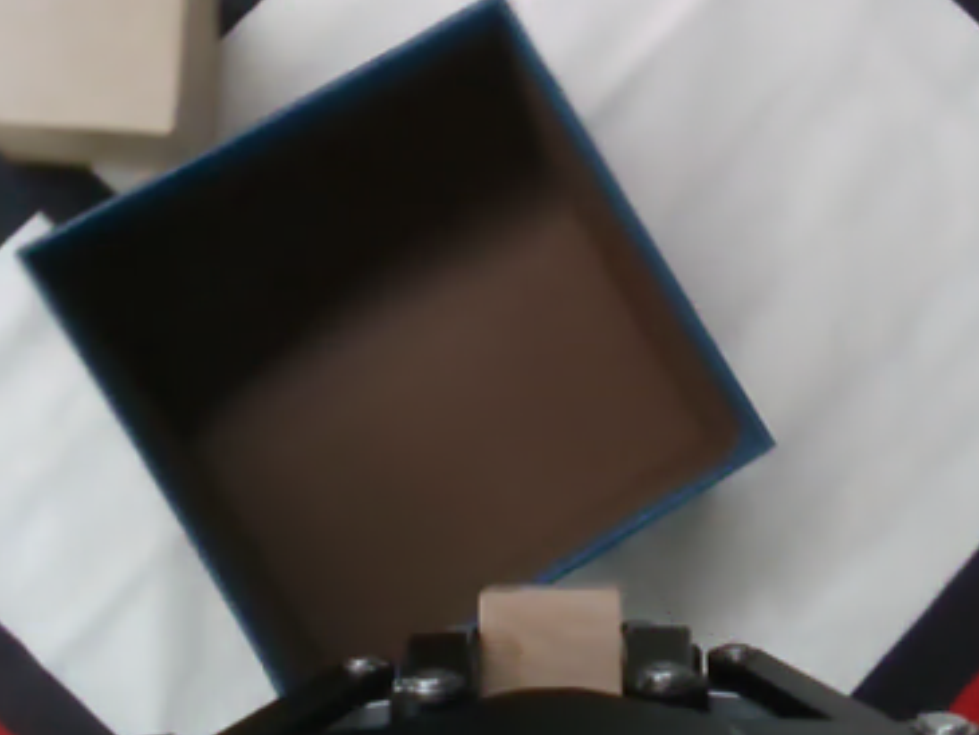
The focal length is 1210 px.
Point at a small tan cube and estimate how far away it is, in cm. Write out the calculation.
Position in the image: (551, 639)
Edge pixels: (481, 642), (623, 642)
Apparent span = 623 − 481 = 142 px
True span ≈ 1.7 cm
Distance = focal length × true span / apparent span = 1210 × 1.7 / 142 = 14.5 cm
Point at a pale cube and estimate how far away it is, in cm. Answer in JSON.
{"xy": [76, 25], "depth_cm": 33.0}
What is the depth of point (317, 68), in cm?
39.6
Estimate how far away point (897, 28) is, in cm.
42.0
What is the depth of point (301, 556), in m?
0.38
